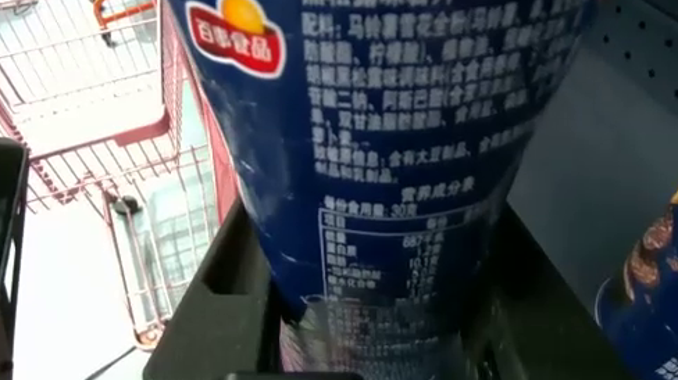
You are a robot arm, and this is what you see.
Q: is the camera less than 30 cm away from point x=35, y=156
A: no
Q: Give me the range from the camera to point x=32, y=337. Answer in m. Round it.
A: 1.16 m
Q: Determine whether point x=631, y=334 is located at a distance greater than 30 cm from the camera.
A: no
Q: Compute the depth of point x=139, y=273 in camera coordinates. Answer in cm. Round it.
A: 122 cm
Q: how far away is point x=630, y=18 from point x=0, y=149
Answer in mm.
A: 651 mm
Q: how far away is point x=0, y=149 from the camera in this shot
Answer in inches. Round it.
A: 21 in
